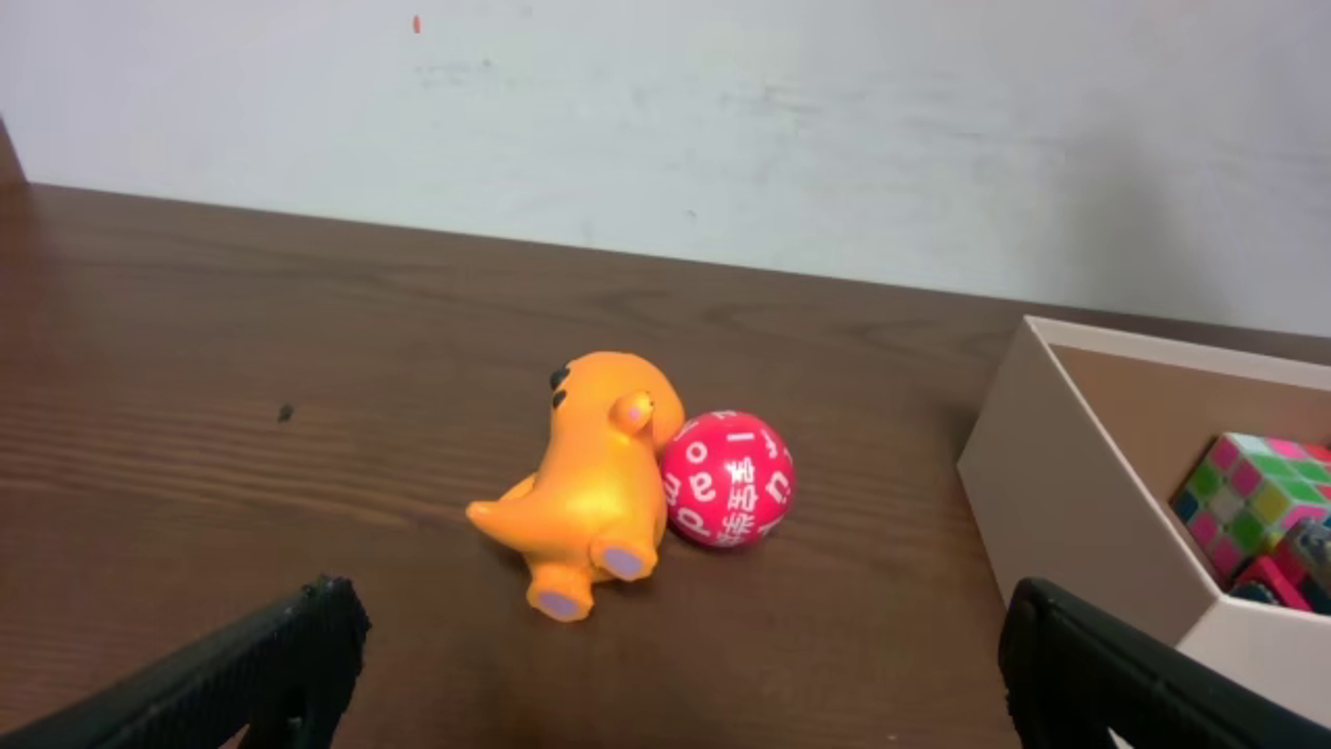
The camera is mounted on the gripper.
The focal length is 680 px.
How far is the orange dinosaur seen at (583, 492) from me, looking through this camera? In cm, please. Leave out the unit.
25.8
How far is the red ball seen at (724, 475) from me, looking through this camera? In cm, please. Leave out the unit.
29.1
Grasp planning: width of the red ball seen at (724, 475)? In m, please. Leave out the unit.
0.056
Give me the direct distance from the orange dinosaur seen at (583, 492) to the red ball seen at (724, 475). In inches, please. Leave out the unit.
2.6
